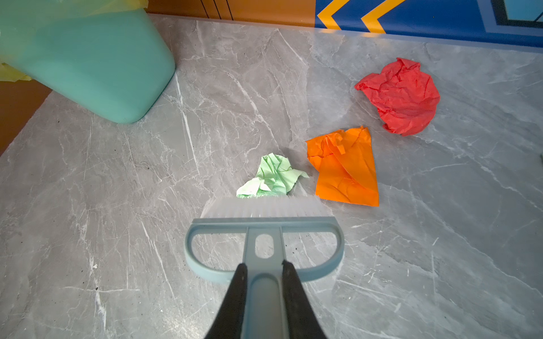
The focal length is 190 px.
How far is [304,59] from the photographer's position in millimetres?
355

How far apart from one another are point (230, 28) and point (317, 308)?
505mm

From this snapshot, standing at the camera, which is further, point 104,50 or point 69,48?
point 104,50

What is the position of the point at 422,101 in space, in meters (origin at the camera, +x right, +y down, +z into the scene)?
(0.224, -0.083, 0.270)

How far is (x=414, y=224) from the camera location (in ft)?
0.761

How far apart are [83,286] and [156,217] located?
0.141 metres

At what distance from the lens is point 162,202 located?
1.021 ft

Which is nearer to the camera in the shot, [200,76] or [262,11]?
[200,76]

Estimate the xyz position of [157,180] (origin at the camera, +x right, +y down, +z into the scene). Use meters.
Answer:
(-0.185, 0.027, 0.328)

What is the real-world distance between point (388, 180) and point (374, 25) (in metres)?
0.287

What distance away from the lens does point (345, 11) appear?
358 mm

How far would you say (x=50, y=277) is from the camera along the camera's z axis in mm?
306

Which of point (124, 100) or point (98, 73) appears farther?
point (124, 100)

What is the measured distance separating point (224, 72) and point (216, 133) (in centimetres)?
13.2

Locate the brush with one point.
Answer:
(264, 234)

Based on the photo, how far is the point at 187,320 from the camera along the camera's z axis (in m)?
0.245

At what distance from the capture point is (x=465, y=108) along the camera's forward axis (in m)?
0.267

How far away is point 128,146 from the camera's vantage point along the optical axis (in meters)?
0.367
